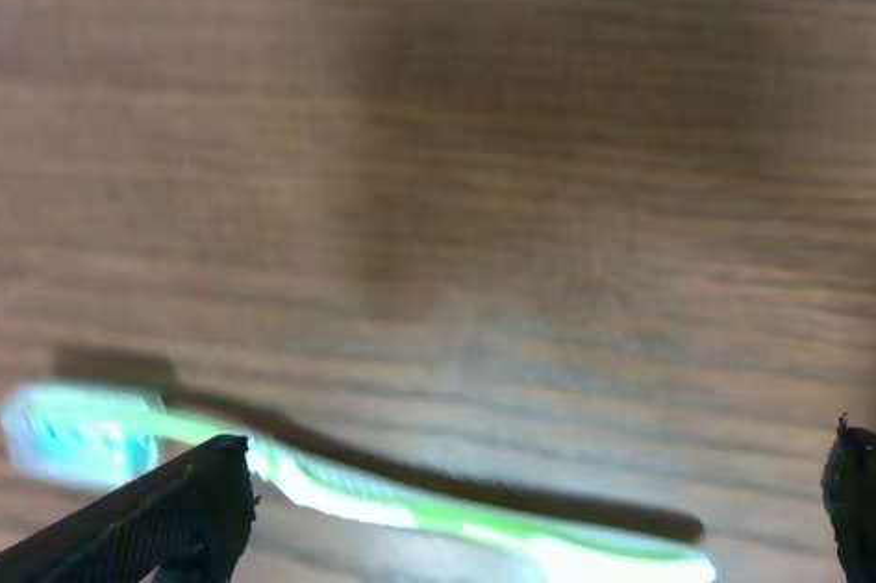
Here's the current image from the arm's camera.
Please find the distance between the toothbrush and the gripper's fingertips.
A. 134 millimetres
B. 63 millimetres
A

